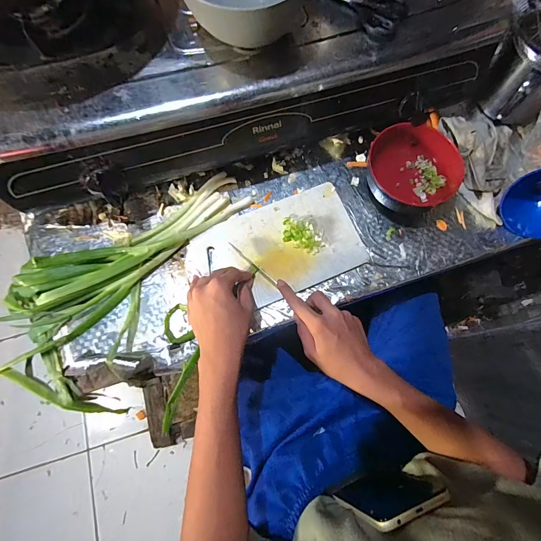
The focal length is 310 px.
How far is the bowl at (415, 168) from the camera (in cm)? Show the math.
Opposite edges: (366, 168), (464, 168)
Physical size ≈ 15.7 cm
Size in pixels = 464 − 366 = 98 px
Depth = focal length × physical size / size in pixels = 310 × 15.7 / 98 = 49.7 cm
